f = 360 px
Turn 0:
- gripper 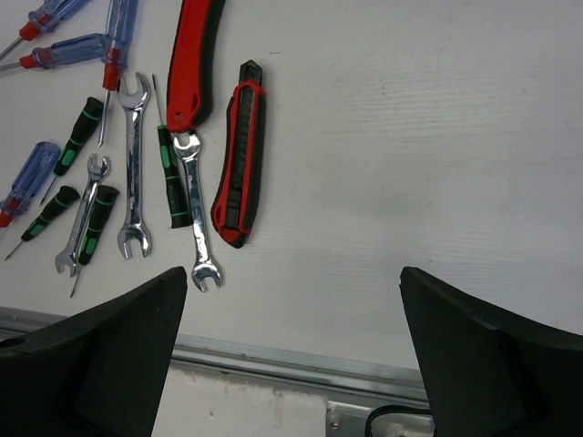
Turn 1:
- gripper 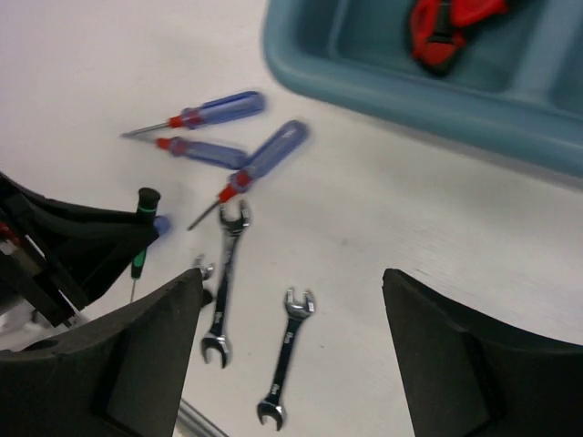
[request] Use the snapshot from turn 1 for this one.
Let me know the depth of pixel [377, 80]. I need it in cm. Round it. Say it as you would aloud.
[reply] seventeen centimetres
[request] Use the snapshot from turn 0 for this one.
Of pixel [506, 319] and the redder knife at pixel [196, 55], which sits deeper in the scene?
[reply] the redder knife at pixel [196, 55]
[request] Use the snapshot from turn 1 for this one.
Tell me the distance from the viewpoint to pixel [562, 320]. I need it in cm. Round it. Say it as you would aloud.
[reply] twenty-three centimetres
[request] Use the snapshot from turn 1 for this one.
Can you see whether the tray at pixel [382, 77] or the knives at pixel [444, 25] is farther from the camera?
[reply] the knives
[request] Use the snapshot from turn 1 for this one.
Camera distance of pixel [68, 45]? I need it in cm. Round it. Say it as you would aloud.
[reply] forty-one centimetres
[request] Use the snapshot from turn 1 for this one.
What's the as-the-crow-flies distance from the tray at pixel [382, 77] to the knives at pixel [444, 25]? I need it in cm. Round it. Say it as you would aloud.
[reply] seven centimetres
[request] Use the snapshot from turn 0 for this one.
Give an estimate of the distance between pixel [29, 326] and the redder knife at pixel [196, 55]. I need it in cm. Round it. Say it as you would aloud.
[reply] thirty-nine centimetres
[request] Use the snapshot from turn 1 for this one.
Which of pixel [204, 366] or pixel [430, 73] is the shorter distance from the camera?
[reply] pixel [430, 73]
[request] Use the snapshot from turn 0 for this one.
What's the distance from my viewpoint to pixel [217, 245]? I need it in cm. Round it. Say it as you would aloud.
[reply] thirty-five centimetres
